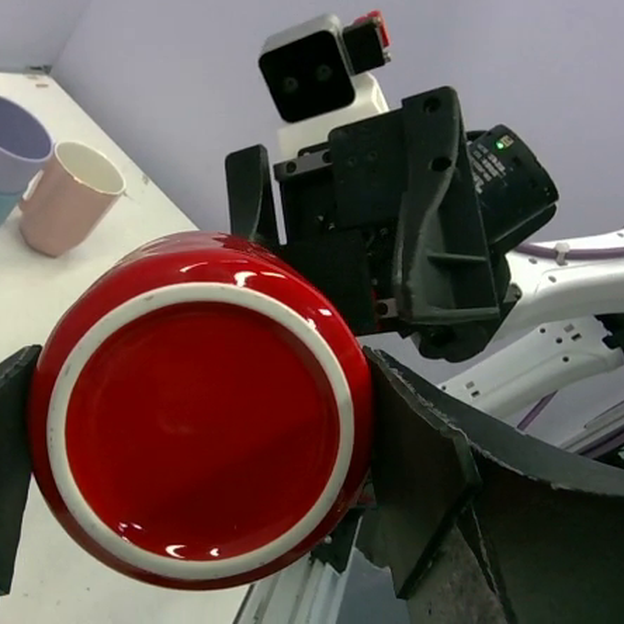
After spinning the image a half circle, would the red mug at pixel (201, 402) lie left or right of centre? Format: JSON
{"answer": "right"}
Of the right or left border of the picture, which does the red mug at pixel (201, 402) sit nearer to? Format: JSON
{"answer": "left"}
